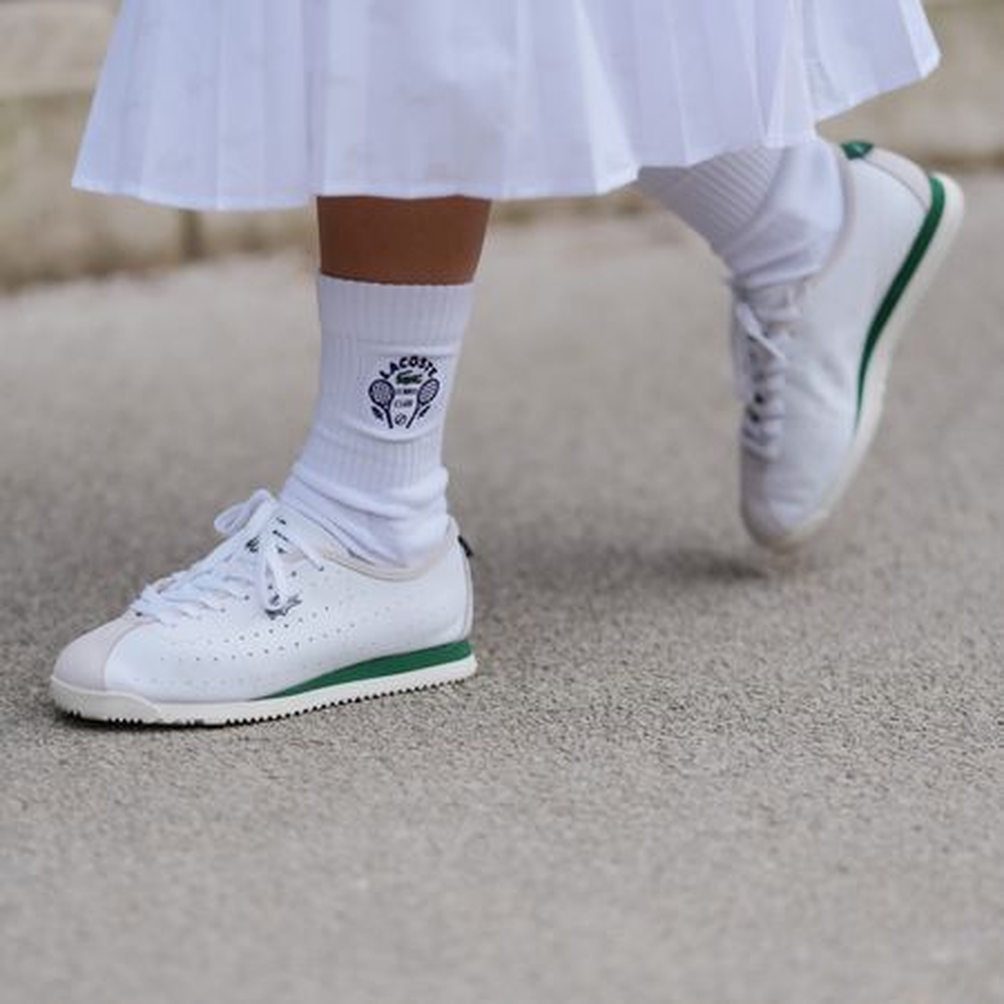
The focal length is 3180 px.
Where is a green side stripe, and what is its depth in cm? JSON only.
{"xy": [902, 284], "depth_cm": 220.3}
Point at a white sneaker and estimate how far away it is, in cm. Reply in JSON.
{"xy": [271, 630], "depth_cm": 192.7}
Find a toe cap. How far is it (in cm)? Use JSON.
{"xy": [92, 654], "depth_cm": 189.4}
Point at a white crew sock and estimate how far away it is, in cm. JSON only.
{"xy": [382, 418], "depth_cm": 193.9}
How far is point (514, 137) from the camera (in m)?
1.801
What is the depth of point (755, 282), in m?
2.157
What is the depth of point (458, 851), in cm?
174.6
